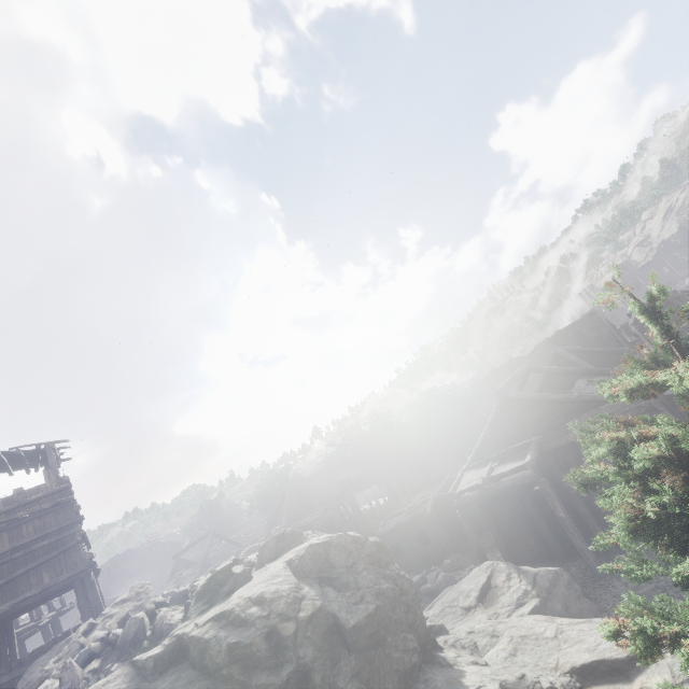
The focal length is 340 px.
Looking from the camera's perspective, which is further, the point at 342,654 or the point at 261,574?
the point at 261,574

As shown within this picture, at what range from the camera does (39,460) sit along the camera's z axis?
1609 centimetres

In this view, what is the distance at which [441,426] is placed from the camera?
3881 cm

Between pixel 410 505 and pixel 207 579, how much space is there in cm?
2117

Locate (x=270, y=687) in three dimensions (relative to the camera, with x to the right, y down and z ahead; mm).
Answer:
(-1283, 5964, 5992)

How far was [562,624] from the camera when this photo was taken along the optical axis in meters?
9.94

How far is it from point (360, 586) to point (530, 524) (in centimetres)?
1279

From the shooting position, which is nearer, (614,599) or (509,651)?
(509,651)

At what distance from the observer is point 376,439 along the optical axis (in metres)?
43.3

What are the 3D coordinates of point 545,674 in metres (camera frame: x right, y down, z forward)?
(4.72, 7.75, 8.09)

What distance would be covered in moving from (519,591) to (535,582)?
829mm

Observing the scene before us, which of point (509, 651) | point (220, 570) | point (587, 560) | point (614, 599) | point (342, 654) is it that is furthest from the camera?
point (587, 560)

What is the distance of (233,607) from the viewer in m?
7.09

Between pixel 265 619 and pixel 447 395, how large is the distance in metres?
34.9

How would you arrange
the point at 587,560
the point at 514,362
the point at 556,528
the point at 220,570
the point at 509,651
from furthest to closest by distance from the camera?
1. the point at 514,362
2. the point at 556,528
3. the point at 587,560
4. the point at 509,651
5. the point at 220,570

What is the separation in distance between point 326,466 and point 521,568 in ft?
140

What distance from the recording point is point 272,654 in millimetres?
6340

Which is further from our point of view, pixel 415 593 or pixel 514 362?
pixel 514 362

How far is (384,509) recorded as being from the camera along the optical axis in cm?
4778

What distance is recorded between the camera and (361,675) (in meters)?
6.92

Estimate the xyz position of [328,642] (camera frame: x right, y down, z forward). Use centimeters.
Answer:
(-32, 603, 698)

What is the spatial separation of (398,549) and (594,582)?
50.5ft

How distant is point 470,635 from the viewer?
11.1 m
